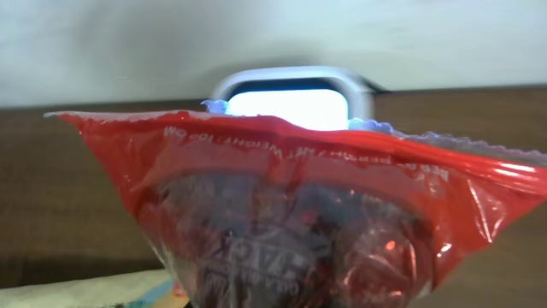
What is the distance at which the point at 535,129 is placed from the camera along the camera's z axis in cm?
20.6

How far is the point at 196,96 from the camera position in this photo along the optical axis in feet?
0.889

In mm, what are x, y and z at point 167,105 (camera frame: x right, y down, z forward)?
(-103, -48, 277)

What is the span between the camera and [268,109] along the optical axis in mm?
154

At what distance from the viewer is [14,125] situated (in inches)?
12.06

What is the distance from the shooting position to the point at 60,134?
28.9cm

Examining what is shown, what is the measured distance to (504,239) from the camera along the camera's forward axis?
0.614 ft

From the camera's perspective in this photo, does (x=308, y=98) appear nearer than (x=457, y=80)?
Yes

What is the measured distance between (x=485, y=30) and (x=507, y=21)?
0.037ft

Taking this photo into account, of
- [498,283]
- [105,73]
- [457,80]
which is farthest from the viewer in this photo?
[105,73]

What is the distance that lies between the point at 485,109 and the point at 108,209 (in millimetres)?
331

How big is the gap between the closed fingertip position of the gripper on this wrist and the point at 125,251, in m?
0.194

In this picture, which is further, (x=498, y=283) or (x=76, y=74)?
(x=76, y=74)

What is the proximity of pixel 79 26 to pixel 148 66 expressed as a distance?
0.053m

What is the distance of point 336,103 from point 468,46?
5.05 inches

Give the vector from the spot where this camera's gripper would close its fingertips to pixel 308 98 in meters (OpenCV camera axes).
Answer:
(0.020, -0.064, 0.056)

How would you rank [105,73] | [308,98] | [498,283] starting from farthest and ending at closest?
1. [105,73]
2. [498,283]
3. [308,98]

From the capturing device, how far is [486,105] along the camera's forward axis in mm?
218

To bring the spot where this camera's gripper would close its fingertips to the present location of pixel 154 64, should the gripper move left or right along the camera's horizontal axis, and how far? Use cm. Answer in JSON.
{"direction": "left", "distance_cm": 9.8}

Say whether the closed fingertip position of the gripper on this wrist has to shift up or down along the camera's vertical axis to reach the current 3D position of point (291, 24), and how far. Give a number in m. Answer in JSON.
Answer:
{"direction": "up", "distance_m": 0.121}

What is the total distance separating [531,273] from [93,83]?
1.239 ft

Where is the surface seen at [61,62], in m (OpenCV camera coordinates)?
(-0.180, -0.078, 0.237)

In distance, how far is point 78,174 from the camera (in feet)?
0.883

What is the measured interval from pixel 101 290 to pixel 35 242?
0.112 m

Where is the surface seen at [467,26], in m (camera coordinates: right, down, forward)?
(0.128, -0.083, 0.179)

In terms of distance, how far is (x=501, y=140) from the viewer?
0.679 feet
